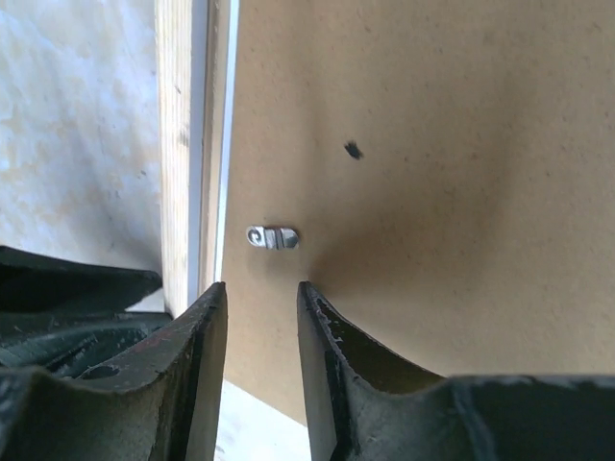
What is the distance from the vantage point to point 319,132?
0.121 m

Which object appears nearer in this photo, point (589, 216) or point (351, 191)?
point (589, 216)

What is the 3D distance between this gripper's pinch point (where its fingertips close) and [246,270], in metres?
0.014

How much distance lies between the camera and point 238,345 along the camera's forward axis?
179mm

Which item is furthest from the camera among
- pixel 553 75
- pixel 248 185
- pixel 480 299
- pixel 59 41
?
pixel 59 41

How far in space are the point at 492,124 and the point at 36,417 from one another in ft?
0.335

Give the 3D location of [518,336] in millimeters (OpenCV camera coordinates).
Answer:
(57, 29, 117)

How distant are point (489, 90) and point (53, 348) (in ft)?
0.583

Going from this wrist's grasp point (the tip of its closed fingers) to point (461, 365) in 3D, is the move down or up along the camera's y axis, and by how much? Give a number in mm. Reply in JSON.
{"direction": "down", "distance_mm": 19}

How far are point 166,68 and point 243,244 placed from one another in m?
0.067

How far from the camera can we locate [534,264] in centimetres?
10.7

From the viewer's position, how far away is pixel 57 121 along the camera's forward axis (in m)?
0.208

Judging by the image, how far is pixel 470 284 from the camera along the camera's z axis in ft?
0.385

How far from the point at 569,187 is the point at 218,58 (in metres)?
0.102

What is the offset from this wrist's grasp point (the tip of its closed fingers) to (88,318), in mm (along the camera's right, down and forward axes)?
(-79, 17, 24)

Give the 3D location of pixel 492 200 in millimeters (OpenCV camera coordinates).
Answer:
(45, -7, 106)

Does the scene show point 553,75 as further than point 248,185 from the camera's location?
No

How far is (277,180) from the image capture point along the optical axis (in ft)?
0.441

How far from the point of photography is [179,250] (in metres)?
0.172

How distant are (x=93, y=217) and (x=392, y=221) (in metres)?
0.184

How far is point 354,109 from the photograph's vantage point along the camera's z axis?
11.4 centimetres

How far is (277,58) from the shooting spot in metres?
0.119

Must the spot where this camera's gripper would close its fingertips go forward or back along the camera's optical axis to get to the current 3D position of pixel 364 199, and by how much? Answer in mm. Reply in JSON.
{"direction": "back", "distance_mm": 26}

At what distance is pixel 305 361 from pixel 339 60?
86 millimetres

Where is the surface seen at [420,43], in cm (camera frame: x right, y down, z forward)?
(2.6, -4.4, 10.0)

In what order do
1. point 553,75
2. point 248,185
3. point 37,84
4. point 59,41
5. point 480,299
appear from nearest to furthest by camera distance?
1. point 553,75
2. point 480,299
3. point 248,185
4. point 59,41
5. point 37,84

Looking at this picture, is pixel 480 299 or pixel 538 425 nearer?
pixel 538 425
